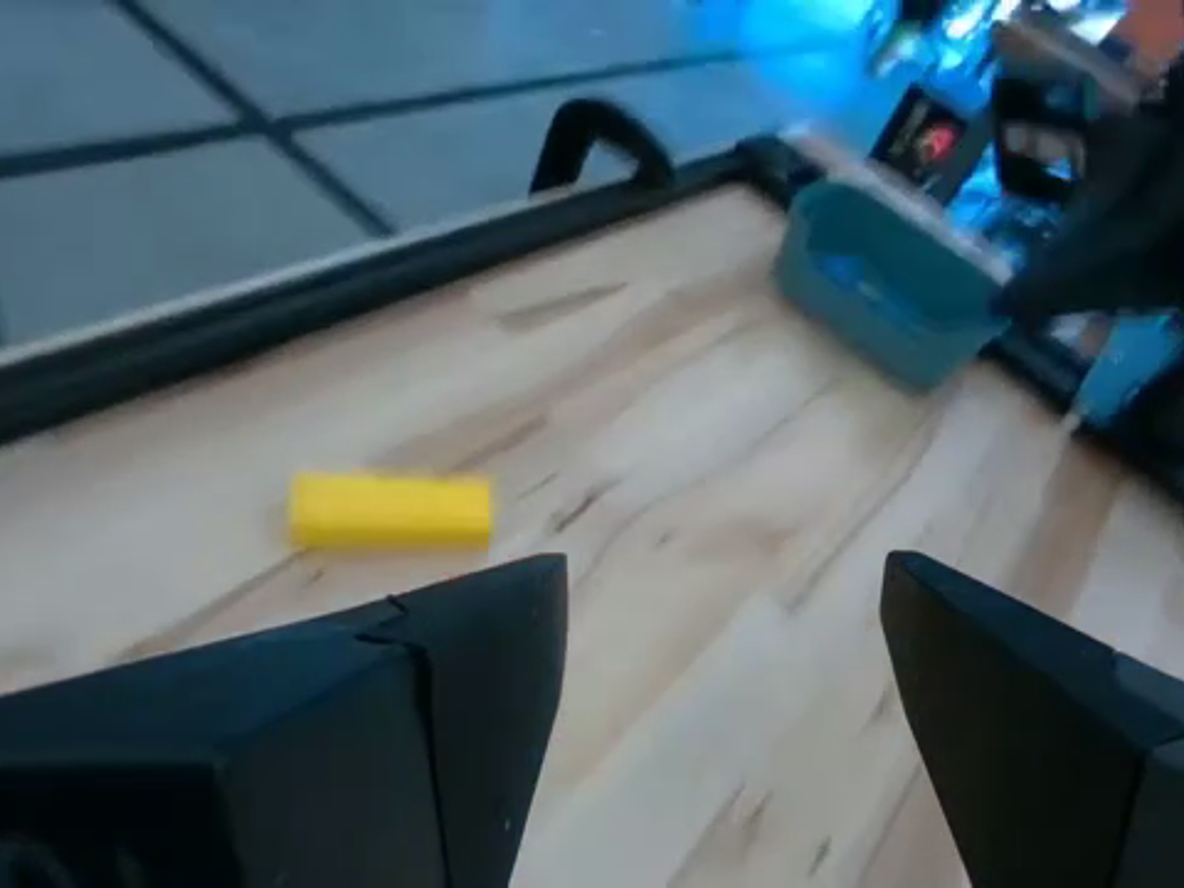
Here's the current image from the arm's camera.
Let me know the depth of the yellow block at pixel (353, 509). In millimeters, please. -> I'd estimate 297 mm.
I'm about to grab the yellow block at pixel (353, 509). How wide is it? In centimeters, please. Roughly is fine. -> My estimate is 3 cm.
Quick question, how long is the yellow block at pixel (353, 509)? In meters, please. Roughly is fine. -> 0.07 m end to end.
